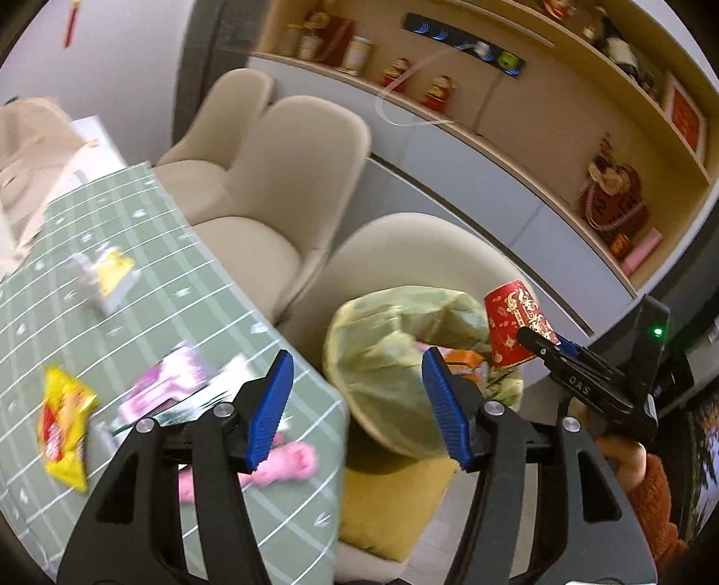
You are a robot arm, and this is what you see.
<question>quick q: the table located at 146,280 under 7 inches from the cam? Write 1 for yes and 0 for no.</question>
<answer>0</answer>
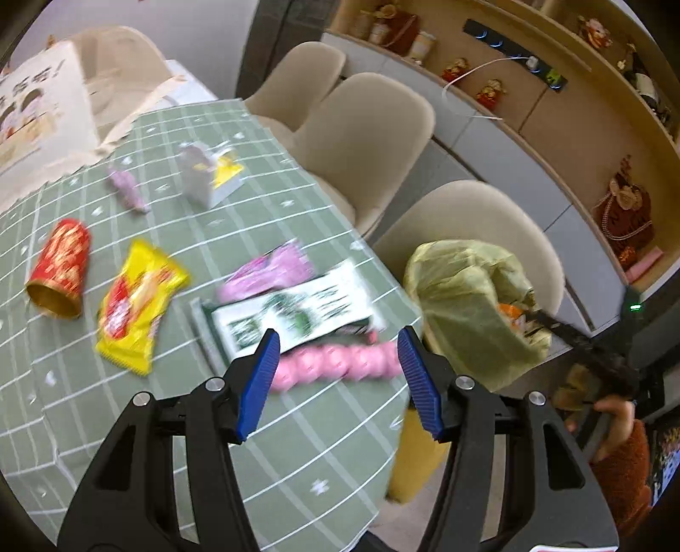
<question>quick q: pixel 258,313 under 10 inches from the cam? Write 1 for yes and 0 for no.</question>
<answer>1</answer>
